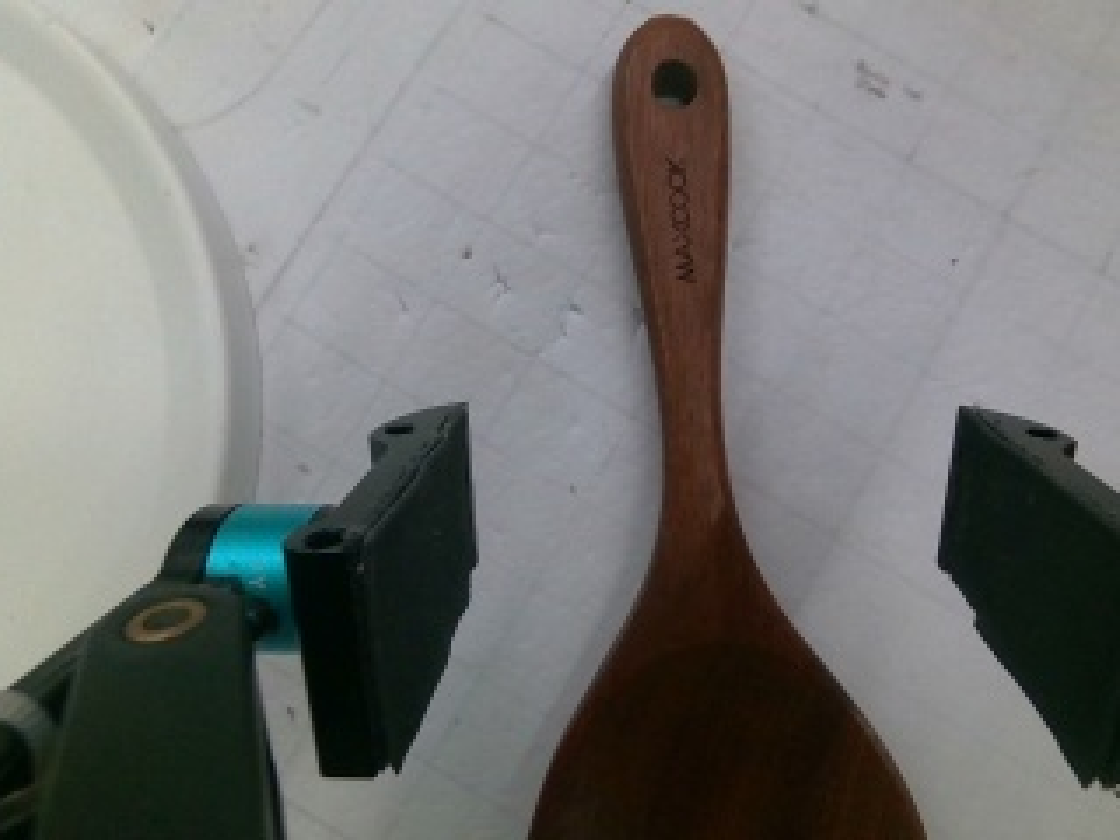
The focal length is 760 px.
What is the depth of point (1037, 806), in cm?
14.9
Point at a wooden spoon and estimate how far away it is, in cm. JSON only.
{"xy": [722, 743], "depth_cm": 13.5}
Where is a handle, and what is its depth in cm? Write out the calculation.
Position in the image: (670, 96)
Endpoints: (636, 262), (723, 262)
Apparent span = 723 - 636 = 87 px
True span ≈ 1.7 cm
Distance = focal length · true span / apparent span = 760 · 1.7 / 87 = 14.9 cm
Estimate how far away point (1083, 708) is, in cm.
7.1
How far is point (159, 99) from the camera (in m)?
0.16
